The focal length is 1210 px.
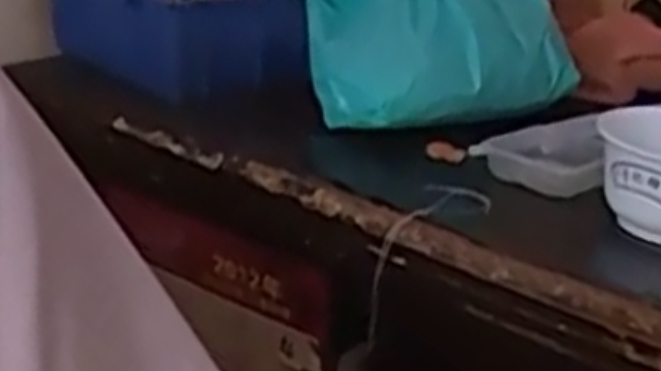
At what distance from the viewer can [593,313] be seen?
2.184 ft

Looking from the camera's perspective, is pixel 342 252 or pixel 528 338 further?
pixel 342 252

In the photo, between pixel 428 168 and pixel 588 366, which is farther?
pixel 428 168

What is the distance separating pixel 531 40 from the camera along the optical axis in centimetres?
89.8

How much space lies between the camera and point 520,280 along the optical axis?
0.69m

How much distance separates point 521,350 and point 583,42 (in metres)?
0.42

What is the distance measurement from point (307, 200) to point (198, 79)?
0.18 m

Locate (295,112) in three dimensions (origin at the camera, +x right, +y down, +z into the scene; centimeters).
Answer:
(-2.5, -5.3, 88.3)

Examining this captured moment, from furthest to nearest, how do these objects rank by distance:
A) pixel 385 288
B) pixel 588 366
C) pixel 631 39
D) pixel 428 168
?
pixel 631 39 > pixel 428 168 > pixel 385 288 > pixel 588 366

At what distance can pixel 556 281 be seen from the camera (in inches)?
27.00

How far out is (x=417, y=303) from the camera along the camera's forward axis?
0.75m

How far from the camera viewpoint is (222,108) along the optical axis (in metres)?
0.90

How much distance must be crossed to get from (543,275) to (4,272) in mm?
512

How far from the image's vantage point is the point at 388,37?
88.2 cm

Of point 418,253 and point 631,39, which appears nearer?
point 418,253

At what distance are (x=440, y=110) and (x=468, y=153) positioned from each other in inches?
1.62

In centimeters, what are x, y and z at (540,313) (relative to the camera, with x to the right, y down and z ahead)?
(12.0, 7.3, 68.5)

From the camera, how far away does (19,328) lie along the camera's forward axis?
0.697 feet

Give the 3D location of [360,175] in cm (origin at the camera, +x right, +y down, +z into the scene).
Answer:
(2.1, -0.7, 82.6)

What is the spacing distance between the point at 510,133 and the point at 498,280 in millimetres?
187

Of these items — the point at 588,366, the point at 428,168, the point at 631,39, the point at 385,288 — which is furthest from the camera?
the point at 631,39

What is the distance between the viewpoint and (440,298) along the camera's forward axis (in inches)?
28.81

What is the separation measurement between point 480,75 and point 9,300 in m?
0.69
